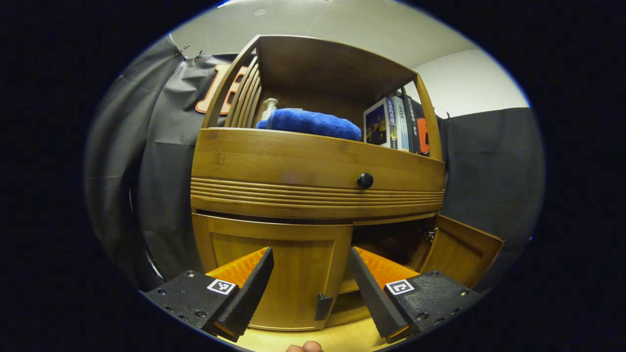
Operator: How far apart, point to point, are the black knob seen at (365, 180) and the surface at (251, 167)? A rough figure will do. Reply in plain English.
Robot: Straight-line distance, the black knob seen at (365, 180) to the surface at (251, 167): 7 inches.
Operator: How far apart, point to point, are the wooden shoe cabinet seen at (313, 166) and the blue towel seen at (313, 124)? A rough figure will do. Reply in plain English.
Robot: Straight-line distance, the wooden shoe cabinet seen at (313, 166) to the blue towel seen at (313, 124): 3 inches.
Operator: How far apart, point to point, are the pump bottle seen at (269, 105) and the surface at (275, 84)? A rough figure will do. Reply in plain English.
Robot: Straight-line distance, the pump bottle seen at (269, 105) to the surface at (275, 84): 10 inches.
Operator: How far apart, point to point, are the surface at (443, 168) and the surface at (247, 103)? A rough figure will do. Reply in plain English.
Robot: Straight-line distance, the surface at (443, 168) to the surface at (247, 103): 24 inches.
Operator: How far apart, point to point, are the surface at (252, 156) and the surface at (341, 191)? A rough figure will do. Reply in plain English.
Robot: Straight-line distance, the surface at (252, 156) to the surface at (341, 191): 6 inches.
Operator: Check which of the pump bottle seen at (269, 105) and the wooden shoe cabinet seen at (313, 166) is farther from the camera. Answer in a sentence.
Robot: Between the wooden shoe cabinet seen at (313, 166) and the pump bottle seen at (269, 105), the one that lies farther from the camera is the pump bottle.
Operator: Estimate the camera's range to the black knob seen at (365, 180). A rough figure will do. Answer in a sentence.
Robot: The distance between the lens and the black knob seen at (365, 180) is 9 inches.
